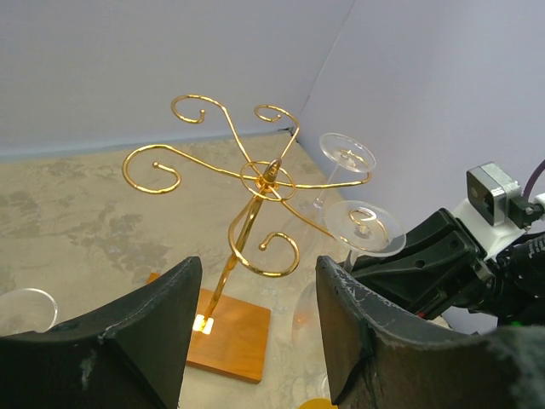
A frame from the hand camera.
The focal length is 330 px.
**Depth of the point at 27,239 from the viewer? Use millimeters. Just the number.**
520

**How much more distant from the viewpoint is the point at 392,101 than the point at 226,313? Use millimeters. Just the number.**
233

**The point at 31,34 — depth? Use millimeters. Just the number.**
506

